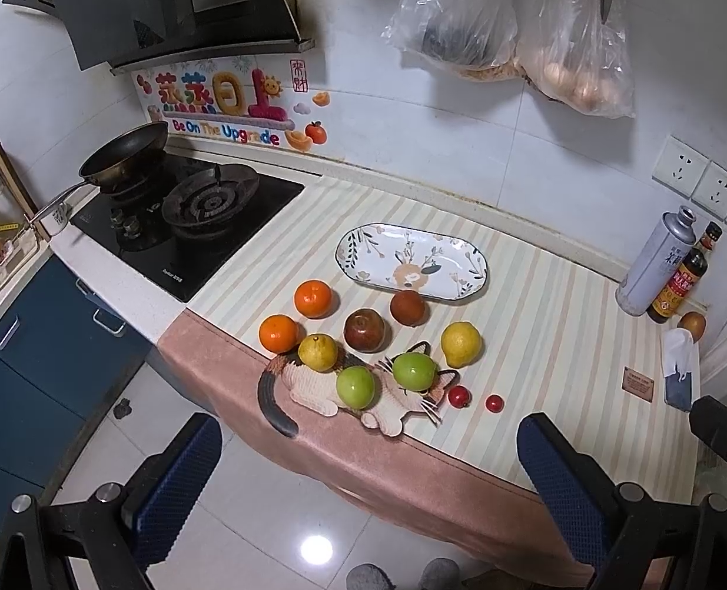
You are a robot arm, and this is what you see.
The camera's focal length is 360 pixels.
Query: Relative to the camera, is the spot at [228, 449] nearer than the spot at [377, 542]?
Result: No
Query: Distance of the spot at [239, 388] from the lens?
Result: 52 centimeters
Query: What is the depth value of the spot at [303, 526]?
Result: 101 centimeters
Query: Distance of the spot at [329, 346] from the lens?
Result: 51 centimeters
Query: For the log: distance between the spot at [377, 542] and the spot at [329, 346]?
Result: 87 centimeters
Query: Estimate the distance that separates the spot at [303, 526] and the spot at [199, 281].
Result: 88 centimeters
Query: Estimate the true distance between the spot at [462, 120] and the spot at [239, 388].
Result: 60 centimeters
